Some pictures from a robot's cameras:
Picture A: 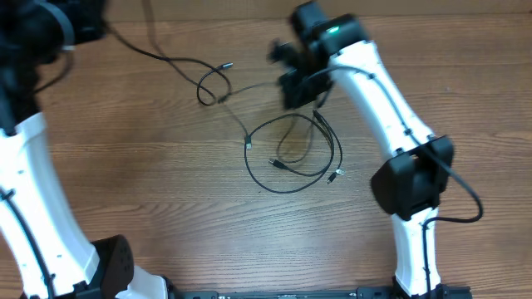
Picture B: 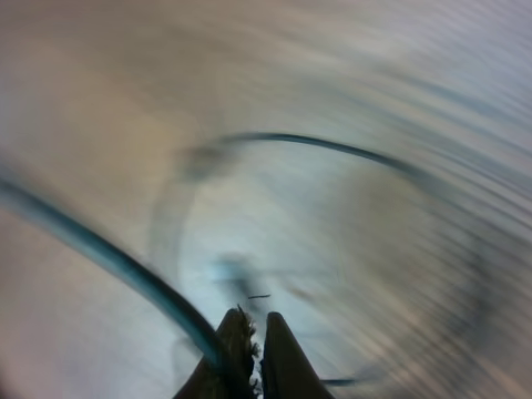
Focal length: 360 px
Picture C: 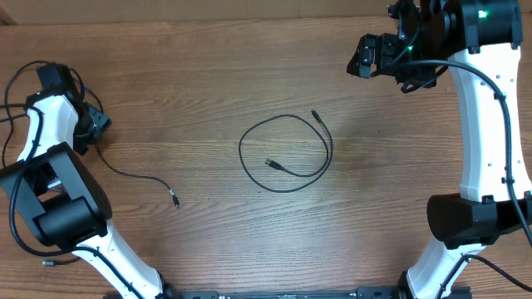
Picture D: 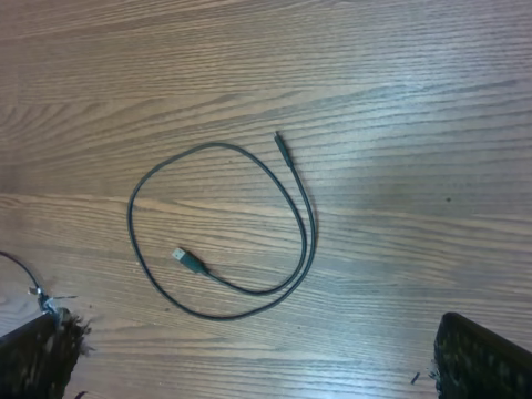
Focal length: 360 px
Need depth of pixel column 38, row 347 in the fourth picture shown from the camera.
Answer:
7.8 cm
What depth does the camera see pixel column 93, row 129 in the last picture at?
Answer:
45.3 cm
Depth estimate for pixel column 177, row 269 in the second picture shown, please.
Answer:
28.4 cm
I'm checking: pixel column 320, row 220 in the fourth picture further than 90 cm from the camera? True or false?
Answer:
False
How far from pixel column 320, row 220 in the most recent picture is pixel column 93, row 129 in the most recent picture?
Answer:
30.7 cm
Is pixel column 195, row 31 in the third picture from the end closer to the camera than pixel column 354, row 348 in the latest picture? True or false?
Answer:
True
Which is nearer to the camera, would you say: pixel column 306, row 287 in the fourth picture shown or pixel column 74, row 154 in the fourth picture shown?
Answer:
Pixel column 306, row 287 in the fourth picture shown
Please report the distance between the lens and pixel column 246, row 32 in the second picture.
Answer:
23.0 cm
